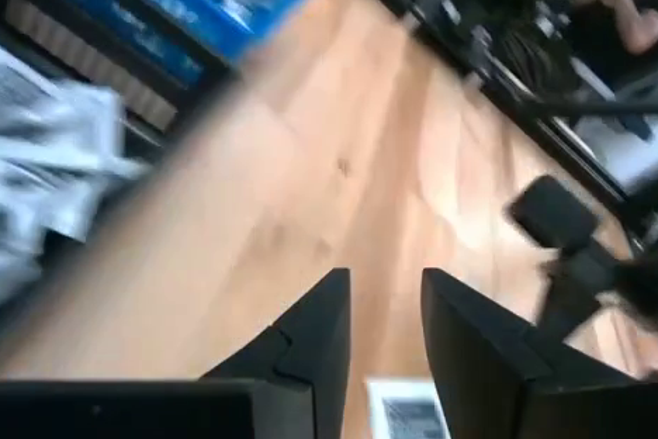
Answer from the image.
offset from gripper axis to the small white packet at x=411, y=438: right: 2.0 centimetres; down: 11.9 centimetres
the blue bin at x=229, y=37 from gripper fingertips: 16.4 centimetres
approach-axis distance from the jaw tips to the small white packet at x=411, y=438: 7.0 centimetres
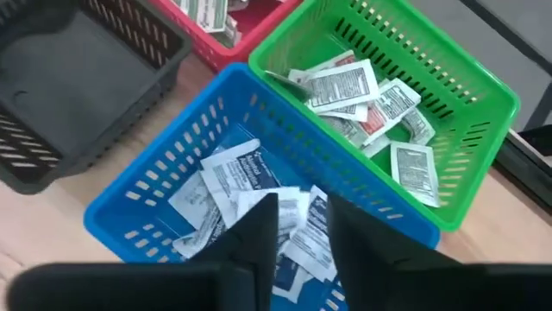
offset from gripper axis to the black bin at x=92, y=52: left: 14.2 centimetres; up: 5.6 centimetres
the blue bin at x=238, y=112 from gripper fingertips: 10.0 centimetres
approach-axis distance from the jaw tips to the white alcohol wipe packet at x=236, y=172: 7.7 centimetres
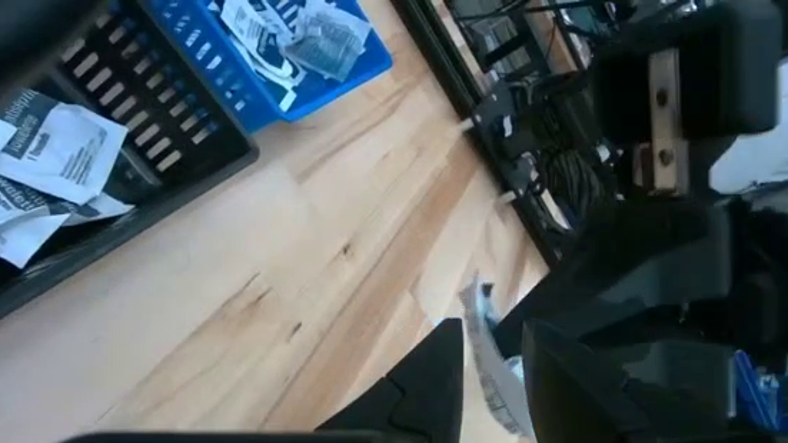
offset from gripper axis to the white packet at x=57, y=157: left: 16.4 centimetres; up: 3.3 centimetres
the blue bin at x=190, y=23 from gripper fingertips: 21.1 centimetres
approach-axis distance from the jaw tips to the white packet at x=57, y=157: 8.4 centimetres
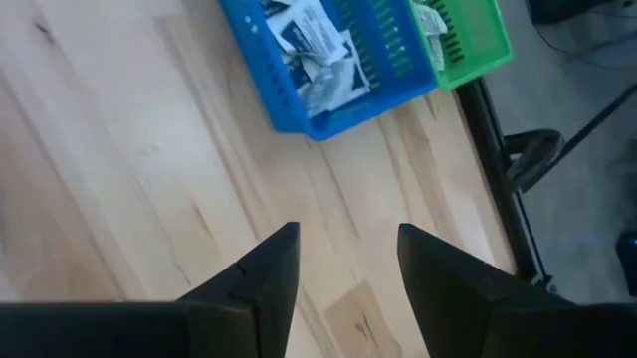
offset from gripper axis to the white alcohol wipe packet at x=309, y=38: left: 1.9 centimetres; up: 6.9 centimetres
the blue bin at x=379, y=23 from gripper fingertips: 18.0 centimetres
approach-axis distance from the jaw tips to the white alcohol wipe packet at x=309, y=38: 14.5 centimetres
